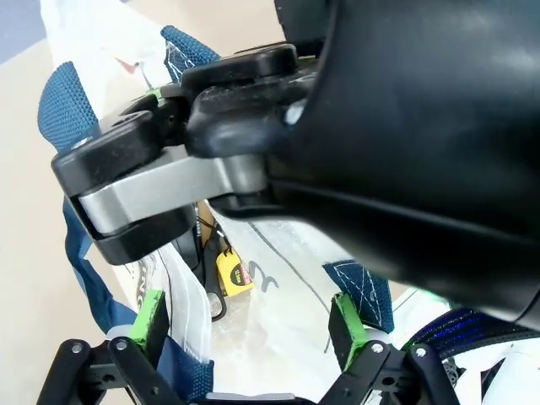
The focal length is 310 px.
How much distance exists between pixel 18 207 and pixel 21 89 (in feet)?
0.496

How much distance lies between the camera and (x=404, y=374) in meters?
0.085

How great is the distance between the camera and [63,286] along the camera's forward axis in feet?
1.040

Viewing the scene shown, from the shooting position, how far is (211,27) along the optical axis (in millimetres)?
348

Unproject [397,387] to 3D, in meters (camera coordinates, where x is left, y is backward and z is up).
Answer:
(-0.044, -0.085, -0.062)

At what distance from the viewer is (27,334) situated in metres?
0.299

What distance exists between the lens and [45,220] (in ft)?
0.998

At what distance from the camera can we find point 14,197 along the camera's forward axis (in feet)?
0.940

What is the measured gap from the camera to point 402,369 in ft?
0.283

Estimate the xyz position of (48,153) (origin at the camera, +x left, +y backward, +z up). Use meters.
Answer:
(0.267, -0.298, 0.064)

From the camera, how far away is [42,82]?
0.933 feet

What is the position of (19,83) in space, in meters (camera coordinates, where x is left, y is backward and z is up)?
(0.318, -0.272, 0.157)

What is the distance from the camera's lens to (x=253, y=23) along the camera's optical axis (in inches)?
14.37
